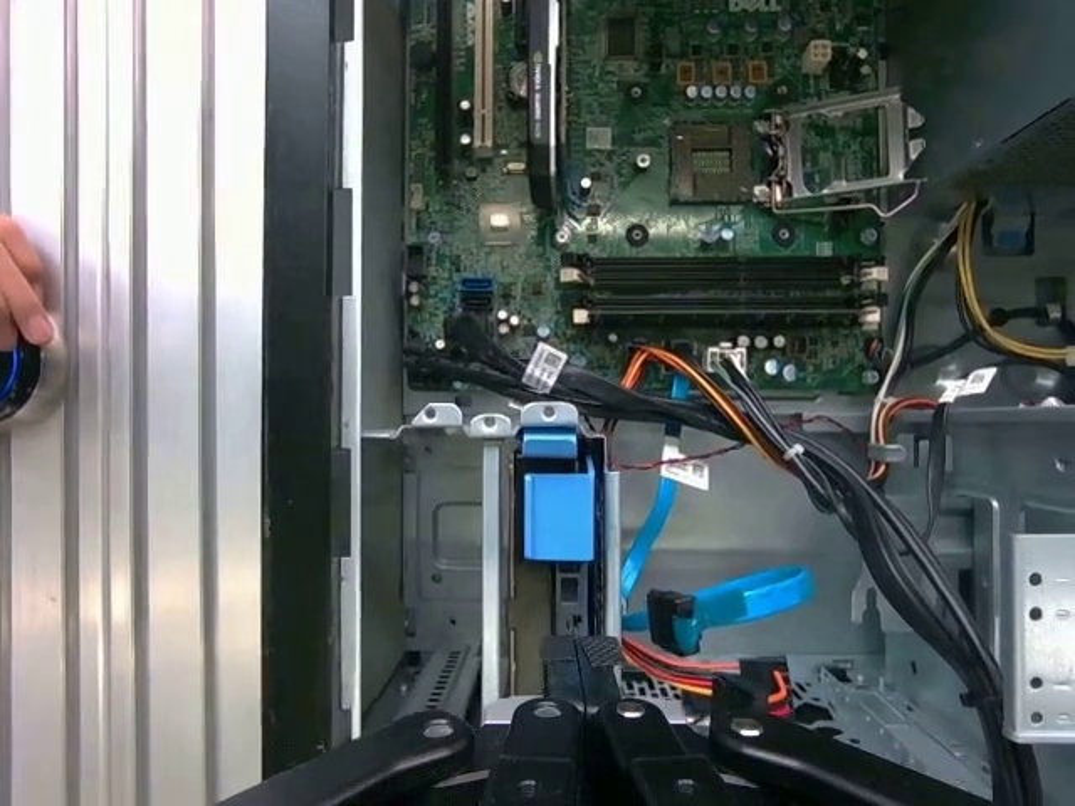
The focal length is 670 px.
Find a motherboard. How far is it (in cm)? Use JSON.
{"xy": [640, 172], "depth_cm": 34.4}
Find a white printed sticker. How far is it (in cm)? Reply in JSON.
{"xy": [546, 365], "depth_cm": 27.2}
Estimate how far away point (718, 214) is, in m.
0.342
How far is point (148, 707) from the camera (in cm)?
36.9
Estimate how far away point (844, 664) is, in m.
0.351
